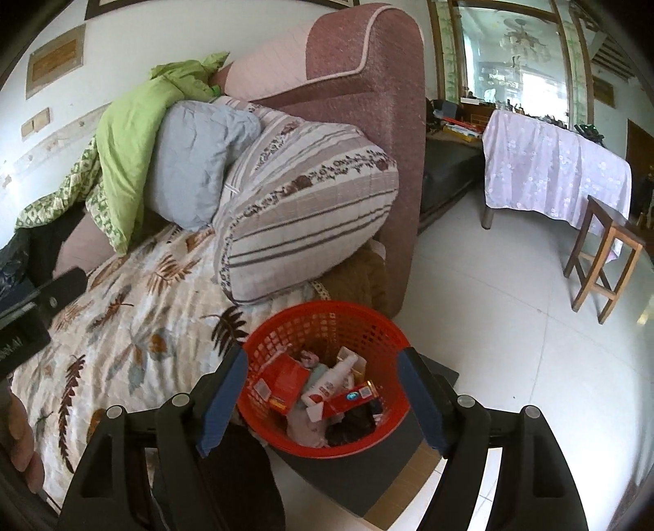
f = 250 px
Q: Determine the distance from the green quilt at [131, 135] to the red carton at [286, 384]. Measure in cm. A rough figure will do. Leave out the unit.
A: 73
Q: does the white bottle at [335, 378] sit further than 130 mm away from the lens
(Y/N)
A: Y
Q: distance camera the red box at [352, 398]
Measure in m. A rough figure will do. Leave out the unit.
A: 0.27
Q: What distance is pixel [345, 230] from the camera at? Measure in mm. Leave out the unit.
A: 333
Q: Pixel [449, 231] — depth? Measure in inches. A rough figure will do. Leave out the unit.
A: 51
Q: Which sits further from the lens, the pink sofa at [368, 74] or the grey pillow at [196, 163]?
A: grey pillow
